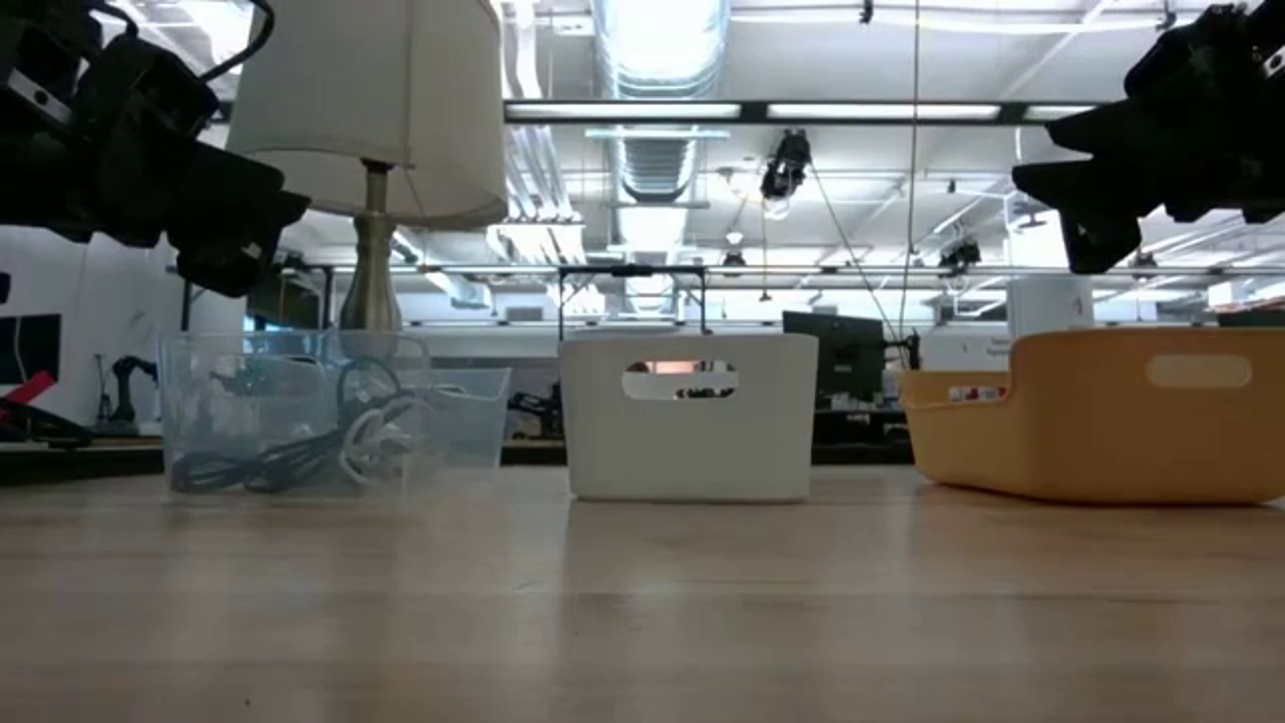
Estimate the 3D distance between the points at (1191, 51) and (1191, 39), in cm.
0.6
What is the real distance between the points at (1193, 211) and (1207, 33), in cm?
9.9
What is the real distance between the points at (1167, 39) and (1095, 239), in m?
0.118
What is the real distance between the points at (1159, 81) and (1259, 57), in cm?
4.7
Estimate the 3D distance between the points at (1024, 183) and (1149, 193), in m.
0.081
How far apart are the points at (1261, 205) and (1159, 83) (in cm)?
9.2
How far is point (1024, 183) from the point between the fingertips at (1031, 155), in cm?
1.9
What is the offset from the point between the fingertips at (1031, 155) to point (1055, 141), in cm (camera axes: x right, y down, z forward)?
0.0, -0.1, -2.1
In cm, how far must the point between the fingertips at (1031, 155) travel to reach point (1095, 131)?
3.3
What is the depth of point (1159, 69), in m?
0.392
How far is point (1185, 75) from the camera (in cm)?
33.8
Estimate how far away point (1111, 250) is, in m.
0.415
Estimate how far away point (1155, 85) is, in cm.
39.7
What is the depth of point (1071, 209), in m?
0.390
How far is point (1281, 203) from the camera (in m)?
0.363
